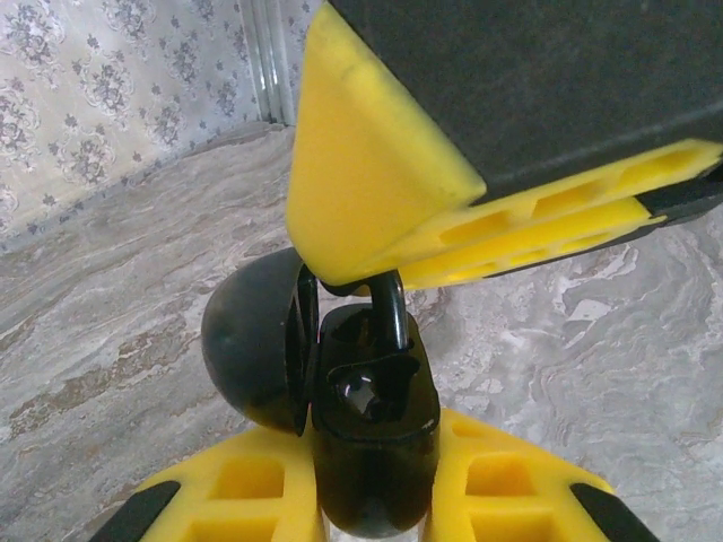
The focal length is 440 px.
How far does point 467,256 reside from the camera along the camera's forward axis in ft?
0.26

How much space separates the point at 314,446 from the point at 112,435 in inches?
9.88

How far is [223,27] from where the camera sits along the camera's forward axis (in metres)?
0.61

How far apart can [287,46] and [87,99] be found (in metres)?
0.31

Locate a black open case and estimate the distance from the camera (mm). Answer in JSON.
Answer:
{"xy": [374, 429], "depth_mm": 63}

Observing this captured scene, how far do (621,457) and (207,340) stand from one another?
0.26m

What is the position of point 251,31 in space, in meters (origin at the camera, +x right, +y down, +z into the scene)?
(-0.160, -0.355, 0.651)

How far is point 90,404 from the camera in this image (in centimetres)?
28.0

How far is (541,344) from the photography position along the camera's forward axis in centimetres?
31.0

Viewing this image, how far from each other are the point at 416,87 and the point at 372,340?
0.159 ft

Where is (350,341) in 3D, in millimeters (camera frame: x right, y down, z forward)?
(-2, 13, 82)

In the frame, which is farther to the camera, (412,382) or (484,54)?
(412,382)

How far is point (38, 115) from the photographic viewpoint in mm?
435

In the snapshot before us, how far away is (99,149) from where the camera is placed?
0.50 m

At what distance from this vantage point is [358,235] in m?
0.06

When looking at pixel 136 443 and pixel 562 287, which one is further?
pixel 562 287

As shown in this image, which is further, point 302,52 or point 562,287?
point 302,52

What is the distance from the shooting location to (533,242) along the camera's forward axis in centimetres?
7.7
